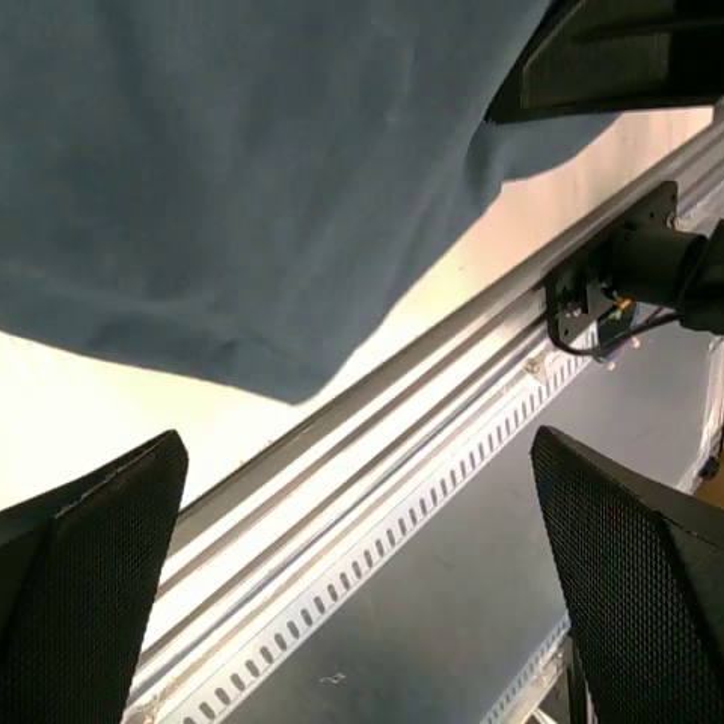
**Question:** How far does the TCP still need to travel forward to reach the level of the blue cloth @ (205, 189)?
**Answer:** The gripper's remaining advance to be level with the blue cloth @ (205, 189) is 10.5 centimetres.

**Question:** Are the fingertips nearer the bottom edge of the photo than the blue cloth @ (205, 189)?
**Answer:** Yes.

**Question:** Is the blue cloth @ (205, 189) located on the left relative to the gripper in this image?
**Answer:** Yes

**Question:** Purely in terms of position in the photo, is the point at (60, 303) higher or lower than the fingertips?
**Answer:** In the photo, the point at (60, 303) appears higher than the fingertips.

